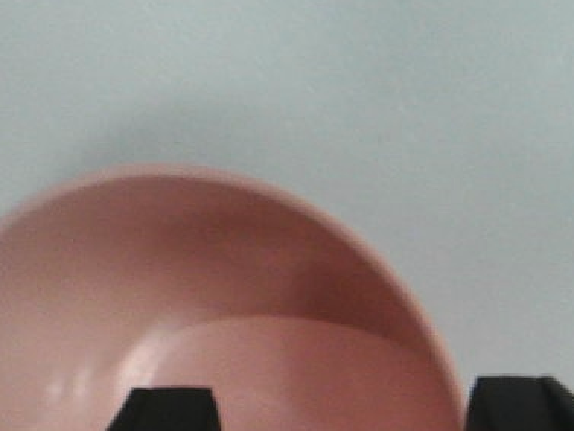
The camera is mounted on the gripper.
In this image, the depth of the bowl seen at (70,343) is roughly 7.8 in.
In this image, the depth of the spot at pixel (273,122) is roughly 8.7 in.
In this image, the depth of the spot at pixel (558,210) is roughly 8.1 in.
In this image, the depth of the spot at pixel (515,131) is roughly 8.2 in.
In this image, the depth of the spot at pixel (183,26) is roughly 9.0 in.
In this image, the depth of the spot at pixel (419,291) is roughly 8.3 in.
